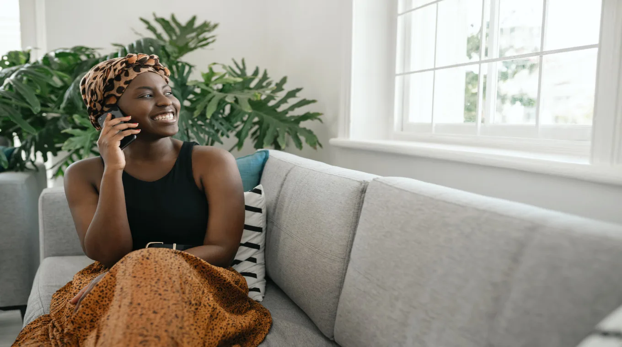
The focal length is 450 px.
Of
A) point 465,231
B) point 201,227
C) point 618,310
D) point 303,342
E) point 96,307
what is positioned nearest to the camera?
point 618,310

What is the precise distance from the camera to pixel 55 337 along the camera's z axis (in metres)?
1.11

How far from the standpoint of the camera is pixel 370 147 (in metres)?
2.07

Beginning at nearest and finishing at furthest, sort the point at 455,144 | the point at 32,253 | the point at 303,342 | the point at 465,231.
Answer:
the point at 465,231 < the point at 303,342 < the point at 455,144 < the point at 32,253

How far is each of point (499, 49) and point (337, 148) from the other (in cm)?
101

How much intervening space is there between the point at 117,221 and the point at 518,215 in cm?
107

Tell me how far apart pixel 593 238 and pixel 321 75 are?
6.99 feet

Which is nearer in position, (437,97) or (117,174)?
(117,174)

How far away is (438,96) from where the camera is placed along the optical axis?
2037mm

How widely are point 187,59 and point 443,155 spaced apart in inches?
88.1

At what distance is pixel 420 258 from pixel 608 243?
355 millimetres

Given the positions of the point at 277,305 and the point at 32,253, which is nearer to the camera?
the point at 277,305

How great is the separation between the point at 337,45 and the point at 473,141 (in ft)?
3.31

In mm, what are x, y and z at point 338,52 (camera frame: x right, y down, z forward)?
(147, -657, 2441)

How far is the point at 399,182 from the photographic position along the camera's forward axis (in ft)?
3.64

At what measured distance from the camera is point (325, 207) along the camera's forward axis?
1.31 meters

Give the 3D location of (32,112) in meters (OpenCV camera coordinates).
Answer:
(-1.51, -0.33, 2.45)

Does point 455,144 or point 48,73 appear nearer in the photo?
point 455,144

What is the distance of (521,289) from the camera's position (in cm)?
71

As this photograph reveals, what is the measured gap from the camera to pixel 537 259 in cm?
71

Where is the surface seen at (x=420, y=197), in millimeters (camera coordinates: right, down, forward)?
(242, 52, 998)

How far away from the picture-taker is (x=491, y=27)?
172 centimetres

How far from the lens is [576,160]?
49.2 inches
